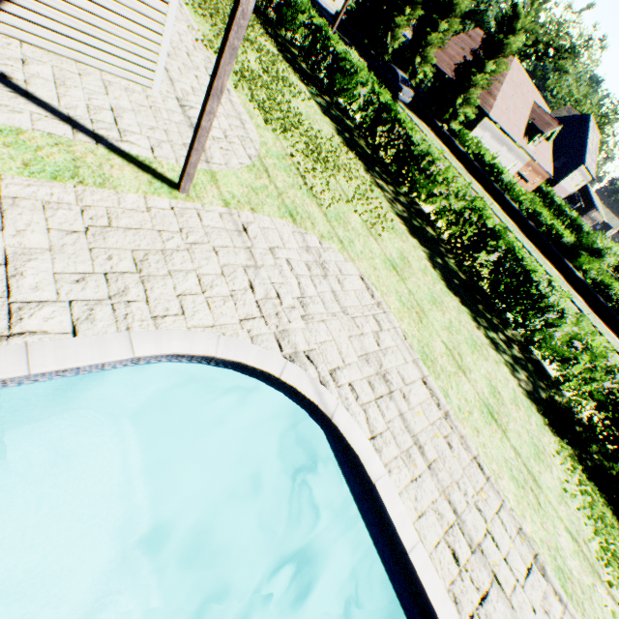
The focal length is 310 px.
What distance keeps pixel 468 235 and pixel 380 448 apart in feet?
30.4

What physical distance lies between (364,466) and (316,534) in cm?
197

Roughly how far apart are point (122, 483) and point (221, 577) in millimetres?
2228

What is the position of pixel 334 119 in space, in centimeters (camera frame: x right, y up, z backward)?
(102, 788, -1283)

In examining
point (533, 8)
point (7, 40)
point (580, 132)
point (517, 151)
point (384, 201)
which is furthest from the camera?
point (580, 132)

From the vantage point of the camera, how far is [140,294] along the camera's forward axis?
12.5 feet

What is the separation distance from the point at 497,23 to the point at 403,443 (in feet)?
106

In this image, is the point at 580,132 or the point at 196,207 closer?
the point at 196,207

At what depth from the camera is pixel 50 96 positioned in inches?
191

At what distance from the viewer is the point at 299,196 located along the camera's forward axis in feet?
24.4

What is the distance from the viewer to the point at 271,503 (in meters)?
6.04

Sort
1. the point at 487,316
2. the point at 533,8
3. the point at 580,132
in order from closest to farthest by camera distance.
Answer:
the point at 487,316 < the point at 533,8 < the point at 580,132

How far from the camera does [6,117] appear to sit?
419cm

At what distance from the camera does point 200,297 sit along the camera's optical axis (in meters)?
4.25

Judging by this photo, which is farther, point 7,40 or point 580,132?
point 580,132

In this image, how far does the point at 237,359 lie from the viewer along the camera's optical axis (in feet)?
13.0

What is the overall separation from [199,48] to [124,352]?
10254 millimetres

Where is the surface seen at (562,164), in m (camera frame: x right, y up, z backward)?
(38.84, 22.21, -47.53)

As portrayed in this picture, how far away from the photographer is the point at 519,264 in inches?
360

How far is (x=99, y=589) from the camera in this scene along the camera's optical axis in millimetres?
4215

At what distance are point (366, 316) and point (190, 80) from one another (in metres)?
7.33

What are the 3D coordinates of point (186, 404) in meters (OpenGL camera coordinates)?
(-2.05, -1.58, -5.14)
